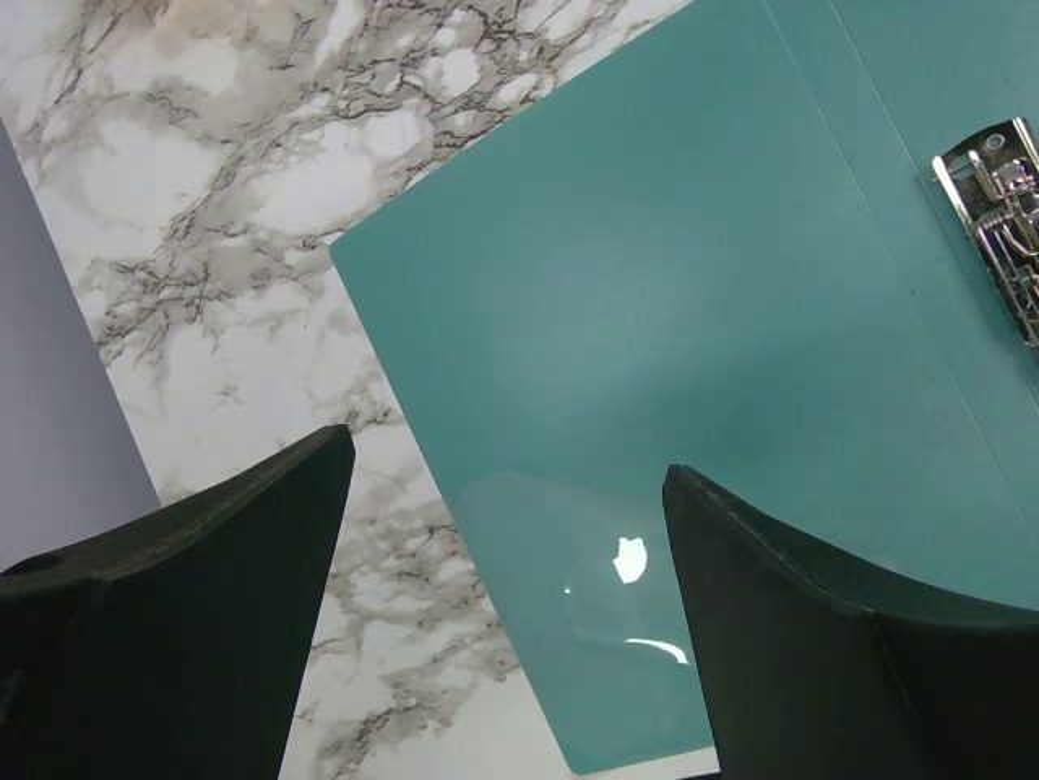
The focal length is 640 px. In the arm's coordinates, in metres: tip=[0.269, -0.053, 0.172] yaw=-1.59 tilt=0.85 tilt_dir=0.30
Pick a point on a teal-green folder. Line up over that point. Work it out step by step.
Teal-green folder: at (705, 264)
Spot straight below the gripper: (624, 413)
Offset right in the image: about 0.036 m
Offset up in the image: about 0.067 m
Image right, in the arm's axes = (cos(yaw), sin(yaw)) = (cos(-1.59), sin(-1.59)) = (-0.019, -1.000)
Image up, in the arm's axes = (-sin(yaw), cos(yaw)) = (1.000, -0.019)
Move = offset right * image right + offset up * image up = 0.036 * (-0.019, -1.000) + 0.067 * (1.000, -0.019) = (0.066, -0.037) m
New position = tip + move = (0.269, -0.053) + (0.066, -0.037) = (0.335, -0.090) m
Distance to move = sqrt(0.066^2 + (-0.037)^2) = 0.076 m
Lined up before moving (within 0.02 m)? 0.076 >= 0.02, so no
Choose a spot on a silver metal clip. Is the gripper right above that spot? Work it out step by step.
Silver metal clip: at (991, 171)
Spot straight below the gripper: (624, 413)
Offset right in the image: about 0.140 m
Offset up in the image: about 0.097 m
Image right, in the arm's axes = (cos(yaw), sin(yaw)) = (cos(-1.59), sin(-1.59)) = (-0.019, -1.000)
Image up, in the arm's axes = (-sin(yaw), cos(yaw)) = (1.000, -0.019)
Move = offset right * image right + offset up * image up = 0.140 * (-0.019, -1.000) + 0.097 * (1.000, -0.019) = (0.094, -0.142) m
New position = tip + move = (0.269, -0.053) + (0.094, -0.142) = (0.363, -0.195) m
Distance to move = sqrt(0.094^2 + (-0.142)^2) = 0.170 m
Lined up (within 0.02 m)? 0.170 >= 0.02, so no
